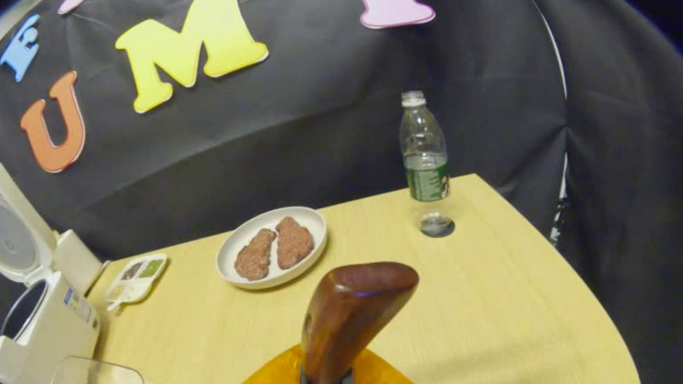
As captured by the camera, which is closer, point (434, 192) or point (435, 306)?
point (435, 306)

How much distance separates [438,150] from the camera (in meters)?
0.362

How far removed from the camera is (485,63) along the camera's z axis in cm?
57.0

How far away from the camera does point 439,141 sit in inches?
14.18

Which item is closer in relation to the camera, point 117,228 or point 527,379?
point 527,379

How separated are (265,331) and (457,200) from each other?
0.393m

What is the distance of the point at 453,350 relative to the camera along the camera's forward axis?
223 millimetres

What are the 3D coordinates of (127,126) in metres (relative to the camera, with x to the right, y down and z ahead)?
(-0.551, -0.224, 0.566)

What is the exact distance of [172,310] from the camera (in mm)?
377

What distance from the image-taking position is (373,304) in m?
0.075

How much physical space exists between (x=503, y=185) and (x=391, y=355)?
647mm

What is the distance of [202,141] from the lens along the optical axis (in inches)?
24.00

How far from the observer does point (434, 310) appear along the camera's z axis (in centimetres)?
27.8

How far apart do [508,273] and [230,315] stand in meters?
0.386

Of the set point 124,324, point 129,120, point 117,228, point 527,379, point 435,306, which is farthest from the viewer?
point 117,228

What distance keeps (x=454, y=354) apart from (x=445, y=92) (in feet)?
1.990

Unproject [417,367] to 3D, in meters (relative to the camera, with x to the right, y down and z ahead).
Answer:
(0.078, 0.187, 0.215)

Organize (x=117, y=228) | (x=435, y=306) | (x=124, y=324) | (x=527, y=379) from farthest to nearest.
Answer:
(x=117, y=228)
(x=124, y=324)
(x=435, y=306)
(x=527, y=379)

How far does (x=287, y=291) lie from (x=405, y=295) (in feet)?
1.086

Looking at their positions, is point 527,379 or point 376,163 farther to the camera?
point 376,163

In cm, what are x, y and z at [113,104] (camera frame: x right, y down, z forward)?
(-59.1, -30.5, 53.4)

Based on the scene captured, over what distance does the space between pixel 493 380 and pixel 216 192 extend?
69.1 cm

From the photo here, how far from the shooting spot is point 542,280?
26.4 centimetres
